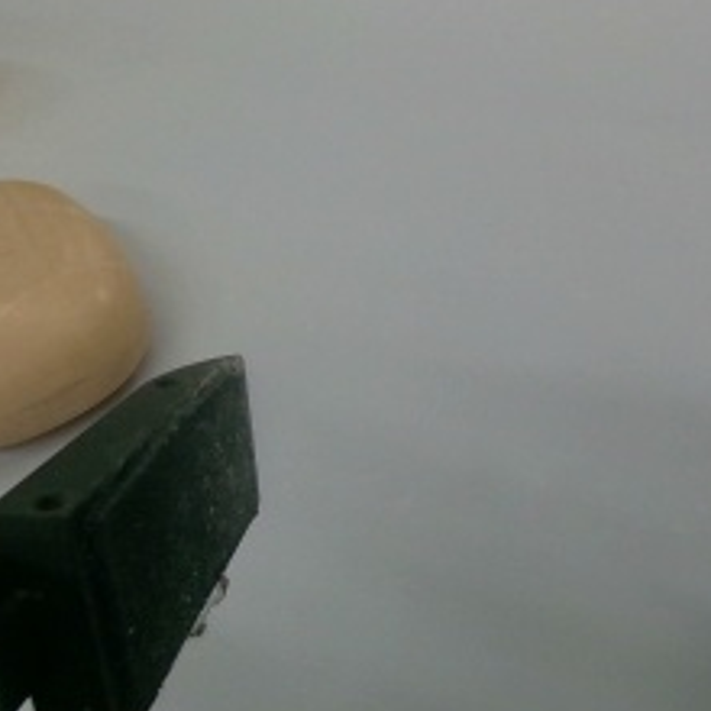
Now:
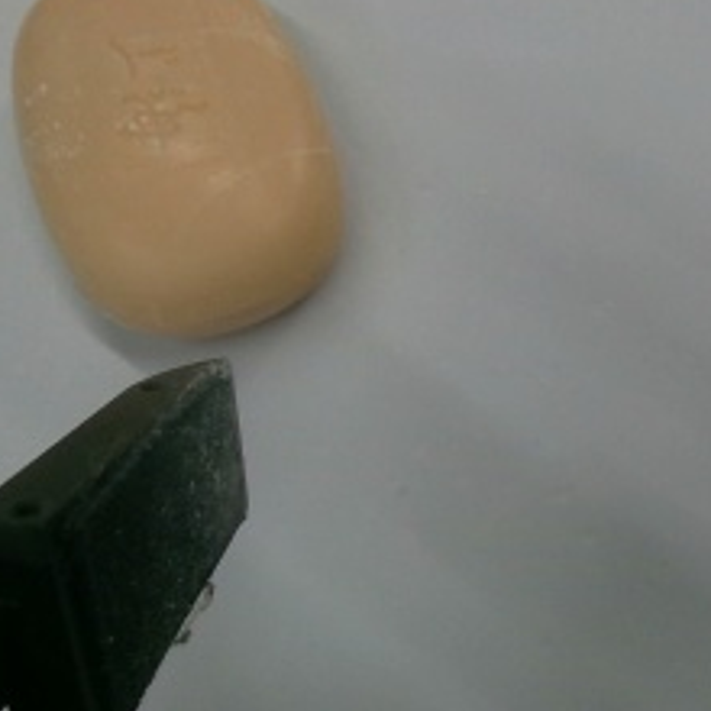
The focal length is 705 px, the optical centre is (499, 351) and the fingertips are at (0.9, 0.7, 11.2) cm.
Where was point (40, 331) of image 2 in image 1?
out of view
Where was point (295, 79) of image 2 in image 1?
[93, 226]
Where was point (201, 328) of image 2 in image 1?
[18, 420]
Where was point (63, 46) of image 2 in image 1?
out of view
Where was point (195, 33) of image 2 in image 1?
[4, 213]
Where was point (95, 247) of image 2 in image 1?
out of view
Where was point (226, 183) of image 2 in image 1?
[30, 298]
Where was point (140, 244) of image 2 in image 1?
out of view
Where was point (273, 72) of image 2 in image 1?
[71, 223]
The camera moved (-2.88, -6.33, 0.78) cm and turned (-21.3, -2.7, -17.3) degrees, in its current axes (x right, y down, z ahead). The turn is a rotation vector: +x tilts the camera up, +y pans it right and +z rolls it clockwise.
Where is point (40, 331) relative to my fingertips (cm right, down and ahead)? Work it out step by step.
In image 1: out of view, so can't triangulate
Estimated depth ≈ 14.1 cm
Right of the camera = (x - centre x) · depth / focal length = (40 - 499) · 14.1 / 705 = -9.2 cm
Down from the camera = (y - centre y) · depth / focal length = (331 - 351) · 14.1 / 705 = -0.4 cm
Offset = (right, down, depth) - fingertips = (-9.2, -0.4, 14.1) - (0.9, 0.7, 11.2) = (-10.1, -1.1, 2.9) cm
Would the fingertips close on that exact spot? no
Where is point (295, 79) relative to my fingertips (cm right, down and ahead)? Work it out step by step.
In image 1: (93, 226)
Lens distortion: small
With the camera's turn undone = (93, 226) rotated by (21.3, 2.7, 17.3) degrees = (172, -206)
Parallax in y = -206 - 79 = -285 px
Pixels from centre = -206 - 351 = -557 px
Depth = (focal length · move down - pixels from centre · move ahead) / parallax = (705 · (-6.33) - (-557) · 0.78) / (-285) = (-4462.65 - (-434.46)) / (-285) = -4028.19 / (-285) = 14.1 cm
Right of the camera = (x - centre x) · depth / focal length = (295 - 499) · 14.1 / 705 = -4.1 cm
Down from the camera = (y - centre y) · depth / focal length = (79 - 351) · 14.1 / 705 = -5.4 cm
Offset = (right, down, depth) - fingertips = (-4.1, -5.4, 14.1) - (0.9, 0.7, 11.2) = (-5.0, -6.1, 2.9) cm
Would the fingertips close on that exact spot? no
